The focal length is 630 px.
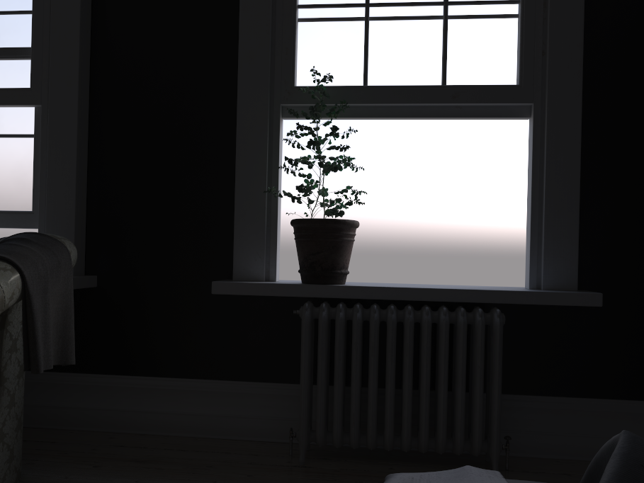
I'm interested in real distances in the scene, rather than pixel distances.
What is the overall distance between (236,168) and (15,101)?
4.59ft

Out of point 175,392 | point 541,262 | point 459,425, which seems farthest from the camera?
point 175,392

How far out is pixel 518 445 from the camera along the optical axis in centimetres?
340

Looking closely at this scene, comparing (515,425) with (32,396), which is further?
(32,396)

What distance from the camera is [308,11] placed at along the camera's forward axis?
139 inches

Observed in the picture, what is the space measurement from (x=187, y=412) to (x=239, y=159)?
58.4 inches

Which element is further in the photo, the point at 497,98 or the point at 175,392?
the point at 175,392

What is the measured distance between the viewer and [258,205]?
3477mm

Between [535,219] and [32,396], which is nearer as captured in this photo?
[535,219]

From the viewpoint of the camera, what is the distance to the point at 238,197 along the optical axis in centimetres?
349

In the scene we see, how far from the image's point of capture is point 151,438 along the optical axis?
3529 millimetres

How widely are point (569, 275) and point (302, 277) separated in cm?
140

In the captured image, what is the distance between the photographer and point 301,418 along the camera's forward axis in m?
3.18

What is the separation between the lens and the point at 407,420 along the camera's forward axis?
3118 mm

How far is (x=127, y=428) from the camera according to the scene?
3623 millimetres

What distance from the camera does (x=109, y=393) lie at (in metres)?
3.66

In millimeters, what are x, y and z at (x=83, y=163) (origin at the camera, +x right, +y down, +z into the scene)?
(-1398, -455, 3680)

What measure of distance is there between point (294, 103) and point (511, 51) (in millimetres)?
1204

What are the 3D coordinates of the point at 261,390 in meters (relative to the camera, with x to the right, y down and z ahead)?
(-0.34, 0.85, 3.57)

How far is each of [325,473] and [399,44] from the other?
7.52 ft

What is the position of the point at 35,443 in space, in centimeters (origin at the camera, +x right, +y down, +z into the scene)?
(-156, 110, 338)

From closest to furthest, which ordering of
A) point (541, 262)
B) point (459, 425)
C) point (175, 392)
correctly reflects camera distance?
point (459, 425), point (541, 262), point (175, 392)

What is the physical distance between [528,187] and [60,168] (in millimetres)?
2631
